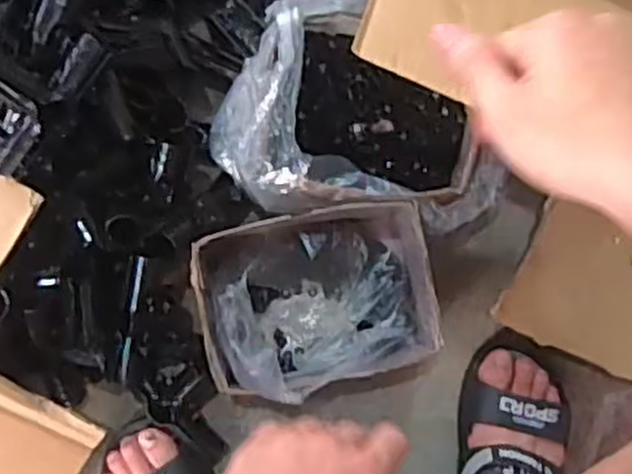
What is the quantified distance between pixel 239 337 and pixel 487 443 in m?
0.251

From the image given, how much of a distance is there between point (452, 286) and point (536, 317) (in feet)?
0.322

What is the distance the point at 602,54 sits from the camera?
373 mm

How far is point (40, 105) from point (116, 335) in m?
0.207

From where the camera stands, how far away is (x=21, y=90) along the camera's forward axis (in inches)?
23.79

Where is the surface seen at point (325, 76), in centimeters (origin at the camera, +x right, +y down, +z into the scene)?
(0.9, -14.9, 74.8)

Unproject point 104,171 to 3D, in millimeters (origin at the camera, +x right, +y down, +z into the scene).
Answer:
(-181, -56, 677)

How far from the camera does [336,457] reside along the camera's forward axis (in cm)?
38.9

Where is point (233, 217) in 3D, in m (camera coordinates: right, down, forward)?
(-0.076, -0.017, 0.727)

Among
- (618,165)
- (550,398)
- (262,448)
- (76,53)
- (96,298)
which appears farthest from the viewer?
(550,398)

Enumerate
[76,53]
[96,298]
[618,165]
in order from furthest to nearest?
1. [96,298]
2. [76,53]
3. [618,165]

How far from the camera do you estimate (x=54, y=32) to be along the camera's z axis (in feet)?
2.035

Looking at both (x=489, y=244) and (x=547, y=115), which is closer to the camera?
(x=547, y=115)

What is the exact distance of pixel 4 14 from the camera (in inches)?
26.55

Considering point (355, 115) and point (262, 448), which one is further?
point (355, 115)

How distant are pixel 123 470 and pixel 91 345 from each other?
0.131m

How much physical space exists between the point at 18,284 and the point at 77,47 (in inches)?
8.02

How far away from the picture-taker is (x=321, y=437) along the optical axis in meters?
0.403

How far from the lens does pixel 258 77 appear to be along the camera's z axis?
698mm

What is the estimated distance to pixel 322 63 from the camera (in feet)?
2.432

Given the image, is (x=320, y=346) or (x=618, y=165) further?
(x=320, y=346)

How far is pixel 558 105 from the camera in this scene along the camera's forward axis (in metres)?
0.370

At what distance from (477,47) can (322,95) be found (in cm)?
36.5
